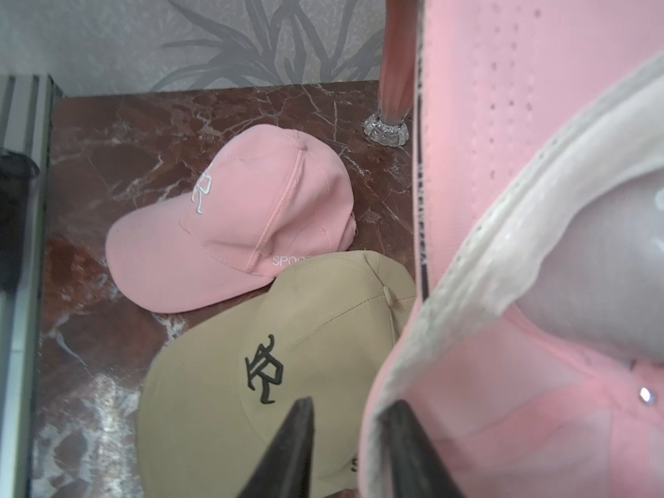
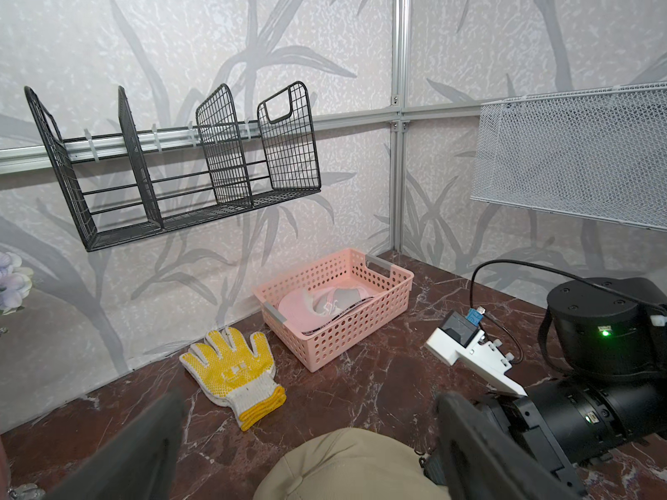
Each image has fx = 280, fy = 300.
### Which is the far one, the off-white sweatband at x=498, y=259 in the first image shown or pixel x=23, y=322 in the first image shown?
Pixel x=23, y=322 in the first image shown is more distant.

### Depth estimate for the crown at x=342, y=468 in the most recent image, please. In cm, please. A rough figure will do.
Close to 25 centimeters.

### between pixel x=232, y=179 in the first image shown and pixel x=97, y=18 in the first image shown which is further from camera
Pixel x=97, y=18 in the first image shown sits farther back.

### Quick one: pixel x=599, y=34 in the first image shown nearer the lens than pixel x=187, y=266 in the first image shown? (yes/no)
Yes

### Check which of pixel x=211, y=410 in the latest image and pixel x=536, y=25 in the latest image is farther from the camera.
It's pixel x=536, y=25 in the latest image.

